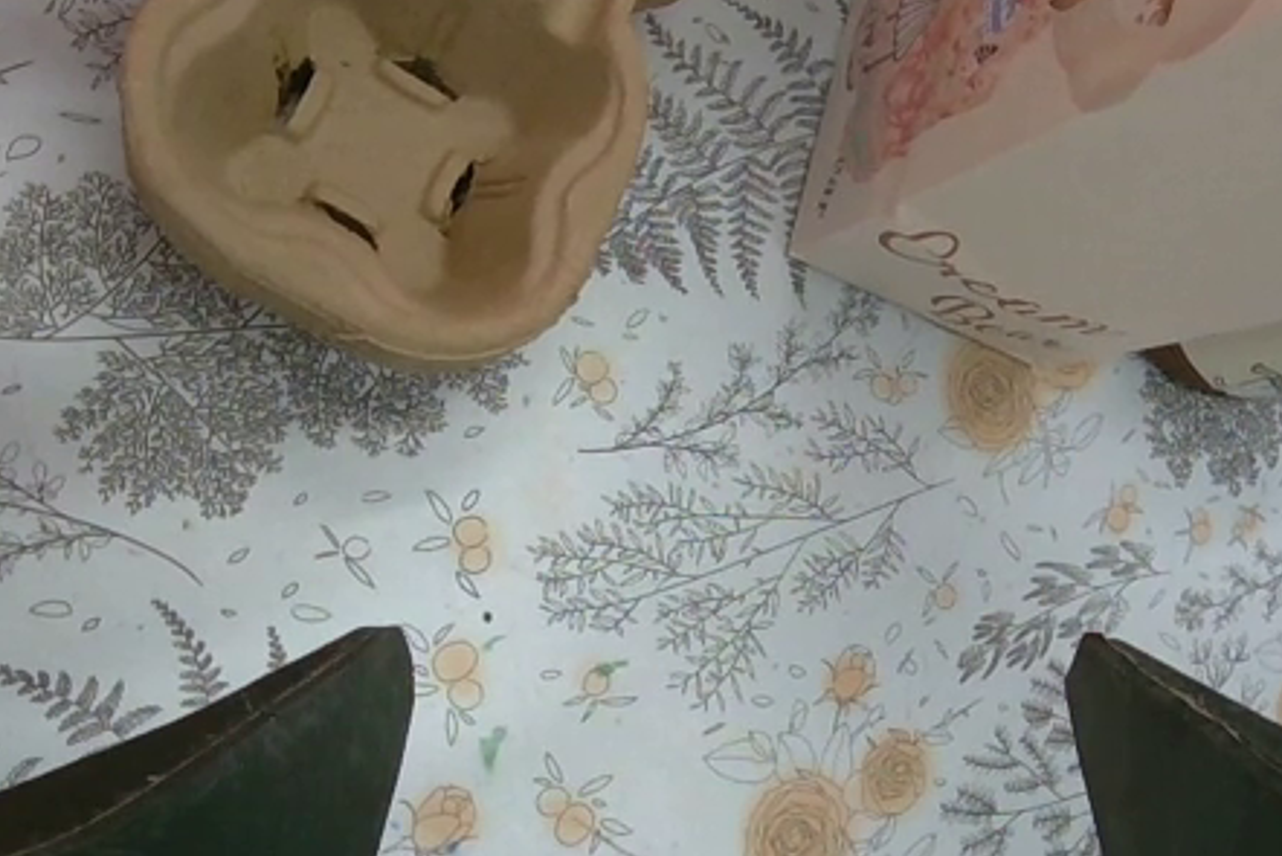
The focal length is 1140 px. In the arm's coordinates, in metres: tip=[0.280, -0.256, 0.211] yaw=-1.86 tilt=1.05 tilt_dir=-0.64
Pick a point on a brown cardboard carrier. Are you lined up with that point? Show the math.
Brown cardboard carrier: at (384, 65)
Spot straight below the gripper: (396, 634)
Gap right in the image ≈ -0.016 m
Gap up in the image ≈ 0.144 m
Image right, in the arm's axes = (cos(yaw), sin(yaw)) = (cos(-1.86), sin(-1.86)) = (-0.285, -0.958)
Image up, in the arm's axes = (-sin(yaw), cos(yaw)) = (0.958, -0.285)
Move = gap right * image right + gap up * image up = -0.016 * (-0.285, -0.958) + 0.144 * (0.958, -0.285) = (0.143, -0.026) m
Goal = tip + move = (0.280, -0.256) + (0.143, -0.026) = (0.423, -0.282) m
Distance to move = sqrt(0.143^2 + (-0.026)^2) = 0.145 m
Lined up (within 0.02 m)? 0.145 >= 0.02, so no
